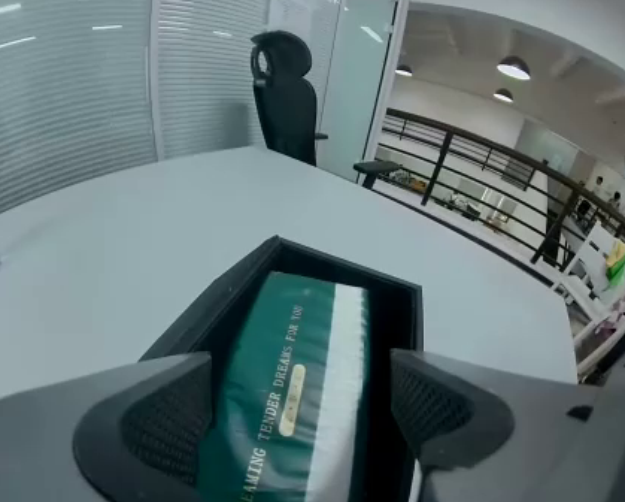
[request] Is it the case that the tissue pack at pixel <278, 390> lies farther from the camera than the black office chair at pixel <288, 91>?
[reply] nope
